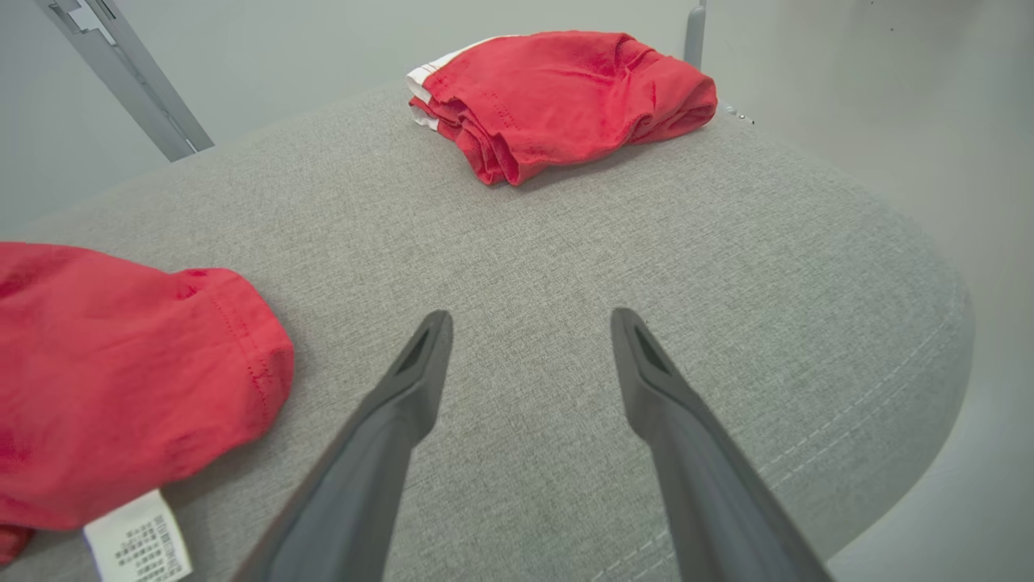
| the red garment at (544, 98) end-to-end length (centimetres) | 16.7 |
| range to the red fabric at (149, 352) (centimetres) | 14.8 |
